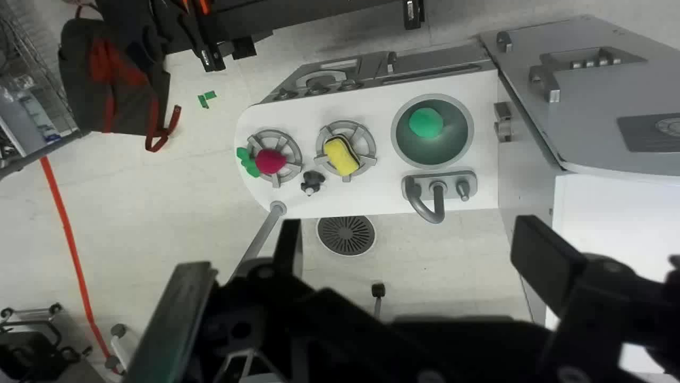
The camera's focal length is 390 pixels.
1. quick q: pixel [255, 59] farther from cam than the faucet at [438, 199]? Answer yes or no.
Yes.
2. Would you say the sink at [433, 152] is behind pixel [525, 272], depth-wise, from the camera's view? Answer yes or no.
Yes.
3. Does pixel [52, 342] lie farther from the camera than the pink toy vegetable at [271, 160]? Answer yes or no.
Yes.
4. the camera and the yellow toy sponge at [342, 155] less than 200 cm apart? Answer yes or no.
Yes.
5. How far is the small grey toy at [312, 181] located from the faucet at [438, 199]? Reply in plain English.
The distance separating the small grey toy at [312, 181] and the faucet at [438, 199] is roughly 294 mm.
